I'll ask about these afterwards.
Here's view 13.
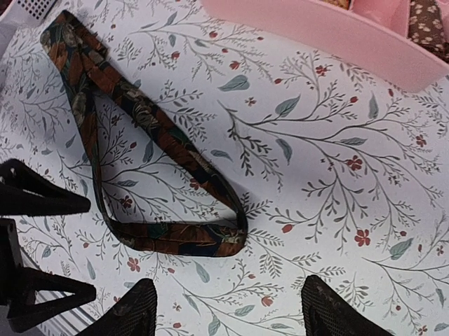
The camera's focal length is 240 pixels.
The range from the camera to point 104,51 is 29.4 cm.
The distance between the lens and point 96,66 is 27.2 cm.
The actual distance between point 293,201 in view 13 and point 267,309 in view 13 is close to 11.6 cm.
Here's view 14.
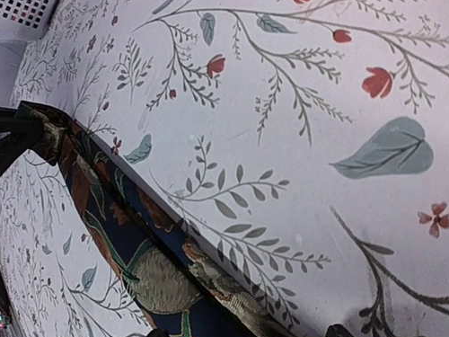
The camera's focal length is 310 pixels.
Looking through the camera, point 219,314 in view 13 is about 22.3 cm away.
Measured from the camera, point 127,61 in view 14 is 19.9 cm away.
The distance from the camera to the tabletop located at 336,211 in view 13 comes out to 21.4 cm.
